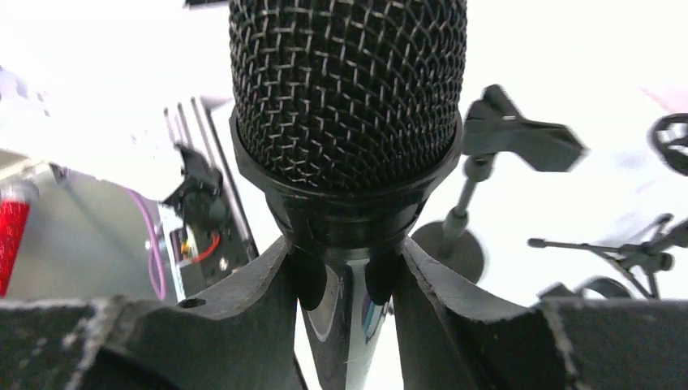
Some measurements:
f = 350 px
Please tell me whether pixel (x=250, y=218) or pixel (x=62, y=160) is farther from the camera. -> pixel (x=250, y=218)
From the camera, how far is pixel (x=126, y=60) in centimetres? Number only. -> 62.6
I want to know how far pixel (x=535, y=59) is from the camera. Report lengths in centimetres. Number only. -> 67.1
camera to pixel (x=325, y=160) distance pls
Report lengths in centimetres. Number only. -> 7.2
